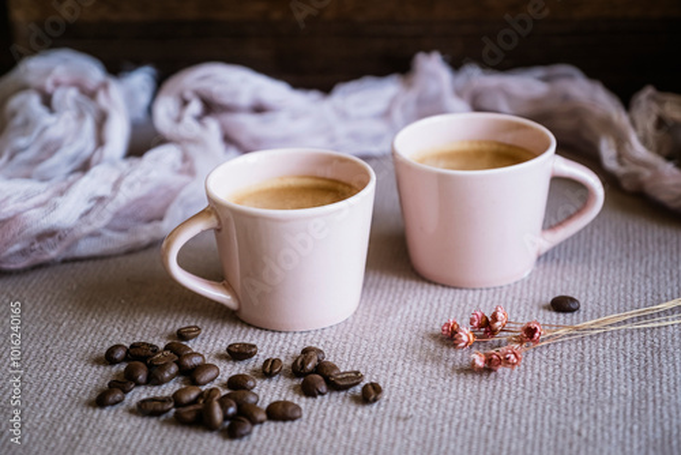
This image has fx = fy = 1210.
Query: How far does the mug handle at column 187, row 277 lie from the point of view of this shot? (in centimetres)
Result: around 48 centimetres
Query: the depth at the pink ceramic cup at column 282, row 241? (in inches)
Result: around 18 inches
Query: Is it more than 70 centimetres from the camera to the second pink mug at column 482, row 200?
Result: no
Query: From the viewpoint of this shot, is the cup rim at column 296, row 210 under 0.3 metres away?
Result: no
